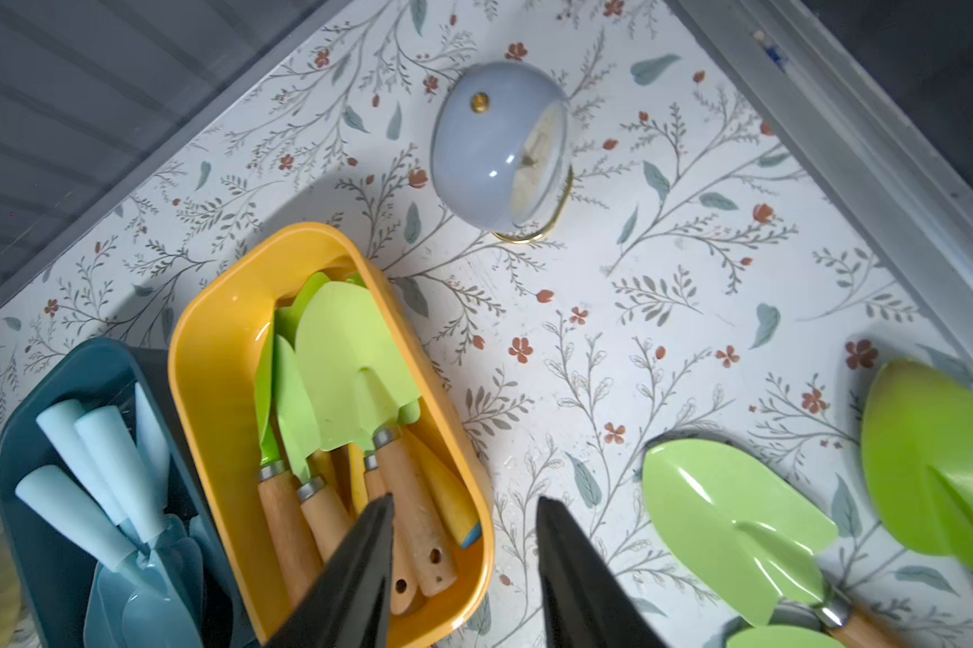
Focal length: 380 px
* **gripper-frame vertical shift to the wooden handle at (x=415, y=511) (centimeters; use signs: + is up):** -10.8
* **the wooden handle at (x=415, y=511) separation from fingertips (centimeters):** 13.9
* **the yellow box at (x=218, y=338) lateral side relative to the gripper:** left
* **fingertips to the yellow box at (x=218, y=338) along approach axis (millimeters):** 176
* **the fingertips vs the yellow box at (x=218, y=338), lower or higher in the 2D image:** lower
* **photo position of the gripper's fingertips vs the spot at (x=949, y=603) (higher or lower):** higher
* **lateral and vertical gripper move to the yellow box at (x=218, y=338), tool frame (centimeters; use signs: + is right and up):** [-18.8, -5.8]
